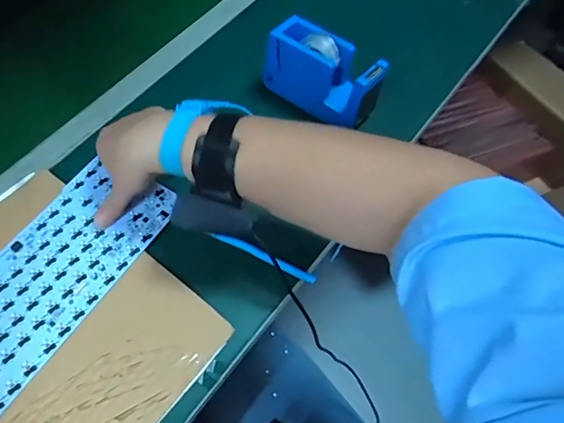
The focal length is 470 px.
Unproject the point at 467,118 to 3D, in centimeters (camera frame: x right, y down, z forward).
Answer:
(45.8, -24.2, 133.8)

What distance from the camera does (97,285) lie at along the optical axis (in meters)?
0.425

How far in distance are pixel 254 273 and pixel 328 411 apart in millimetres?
248

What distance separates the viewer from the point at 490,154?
4.601 feet

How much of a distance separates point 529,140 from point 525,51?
28.9 centimetres

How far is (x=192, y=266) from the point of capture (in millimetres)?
456

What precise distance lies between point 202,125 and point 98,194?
176 mm

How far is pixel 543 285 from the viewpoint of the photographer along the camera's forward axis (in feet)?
0.883

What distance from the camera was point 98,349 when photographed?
1.295 feet

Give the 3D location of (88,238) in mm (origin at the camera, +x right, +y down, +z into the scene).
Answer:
(-200, 28, 450)

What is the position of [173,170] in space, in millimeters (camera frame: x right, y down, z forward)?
(-94, -35, 387)

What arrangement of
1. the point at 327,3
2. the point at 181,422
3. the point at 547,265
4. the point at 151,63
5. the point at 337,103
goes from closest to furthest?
1. the point at 547,265
2. the point at 181,422
3. the point at 337,103
4. the point at 151,63
5. the point at 327,3

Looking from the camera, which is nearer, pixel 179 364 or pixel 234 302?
pixel 179 364

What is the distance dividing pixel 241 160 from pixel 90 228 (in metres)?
0.194

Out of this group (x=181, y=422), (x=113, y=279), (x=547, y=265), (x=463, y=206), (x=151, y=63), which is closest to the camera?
(x=547, y=265)

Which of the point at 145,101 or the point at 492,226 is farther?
the point at 145,101

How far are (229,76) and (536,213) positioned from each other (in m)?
0.473

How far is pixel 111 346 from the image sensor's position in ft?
1.307

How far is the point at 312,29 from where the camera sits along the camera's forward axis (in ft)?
1.750

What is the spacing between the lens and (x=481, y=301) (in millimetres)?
272

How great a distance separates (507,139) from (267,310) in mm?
1099

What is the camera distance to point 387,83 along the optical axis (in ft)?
2.713

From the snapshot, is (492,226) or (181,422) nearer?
(492,226)
